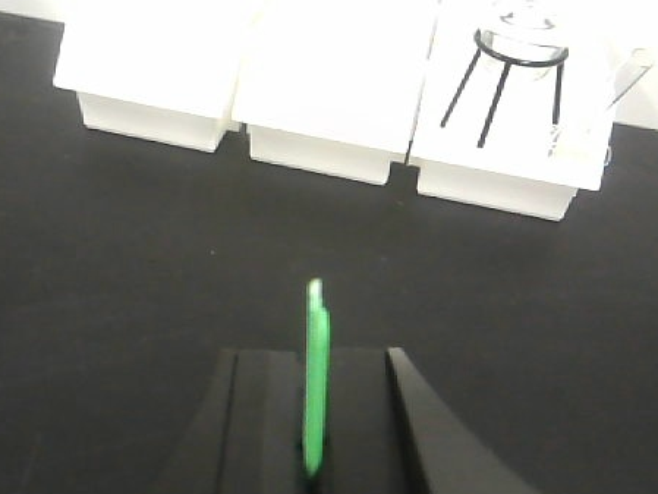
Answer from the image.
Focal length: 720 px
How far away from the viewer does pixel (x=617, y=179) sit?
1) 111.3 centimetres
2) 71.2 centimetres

2) 71.2 centimetres

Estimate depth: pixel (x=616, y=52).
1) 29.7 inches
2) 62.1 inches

1) 29.7 inches

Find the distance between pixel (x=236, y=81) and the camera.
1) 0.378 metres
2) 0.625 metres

2) 0.625 metres

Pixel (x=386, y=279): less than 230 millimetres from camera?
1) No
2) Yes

1) No

